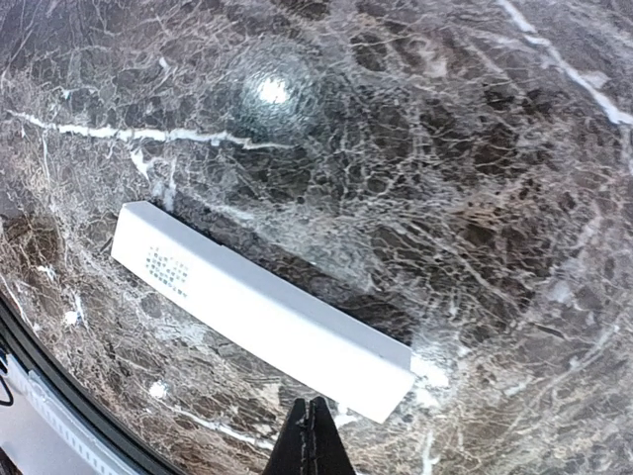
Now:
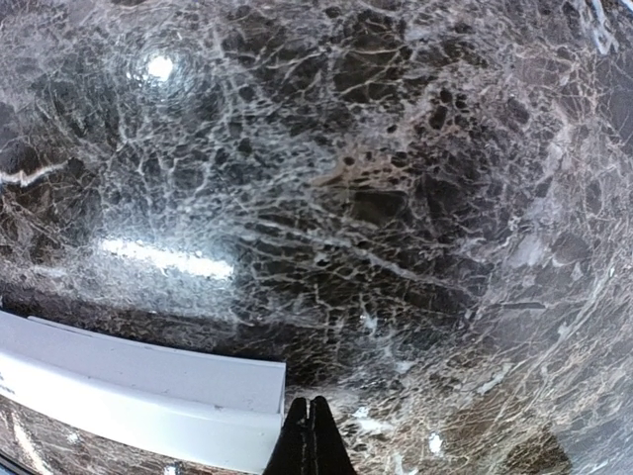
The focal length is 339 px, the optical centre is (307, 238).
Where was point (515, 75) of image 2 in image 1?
[573, 179]
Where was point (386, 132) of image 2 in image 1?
[494, 194]
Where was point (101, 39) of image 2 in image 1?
[344, 81]
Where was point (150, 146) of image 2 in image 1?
[359, 158]
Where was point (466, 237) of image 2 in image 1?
[523, 270]
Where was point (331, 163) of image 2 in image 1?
[460, 203]
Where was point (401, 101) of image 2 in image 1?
[505, 179]
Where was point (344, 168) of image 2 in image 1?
[466, 208]
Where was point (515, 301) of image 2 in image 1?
[545, 325]
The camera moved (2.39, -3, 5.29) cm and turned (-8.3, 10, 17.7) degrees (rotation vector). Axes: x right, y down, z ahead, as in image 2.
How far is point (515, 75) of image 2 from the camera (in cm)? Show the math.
Same point in image 1: (573, 179)
Lens distortion: too large to triangulate
Depth ≈ 6.7 cm
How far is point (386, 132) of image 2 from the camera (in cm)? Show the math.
Same point in image 1: (494, 194)
Lens distortion: too large to triangulate
Depth ≈ 7.4 cm
